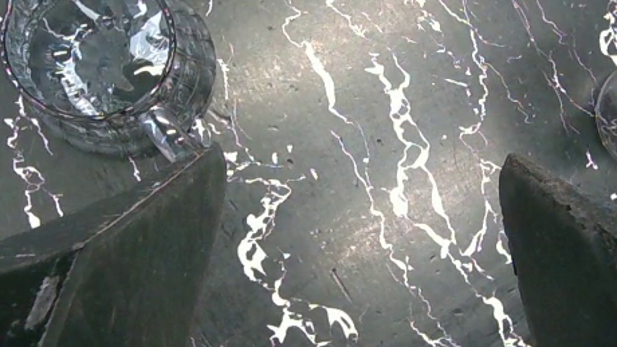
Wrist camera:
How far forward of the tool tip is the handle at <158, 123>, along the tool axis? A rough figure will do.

Approximately 3 in

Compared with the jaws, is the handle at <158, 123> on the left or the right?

Left

